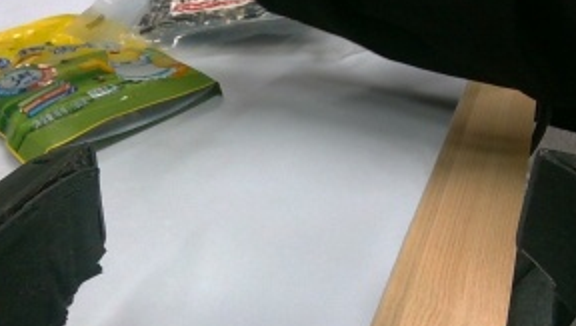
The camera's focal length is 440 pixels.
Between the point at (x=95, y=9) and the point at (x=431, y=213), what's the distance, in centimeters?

35.0

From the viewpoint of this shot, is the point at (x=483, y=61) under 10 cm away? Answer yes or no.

no

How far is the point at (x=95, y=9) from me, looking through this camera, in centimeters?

40.0

